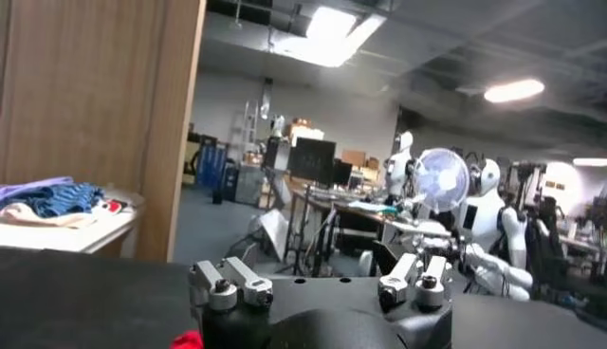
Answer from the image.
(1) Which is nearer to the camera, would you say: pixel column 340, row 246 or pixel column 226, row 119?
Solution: pixel column 340, row 246
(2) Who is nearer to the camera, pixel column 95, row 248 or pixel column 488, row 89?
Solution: pixel column 95, row 248
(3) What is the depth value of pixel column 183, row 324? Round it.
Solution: around 0.4 m
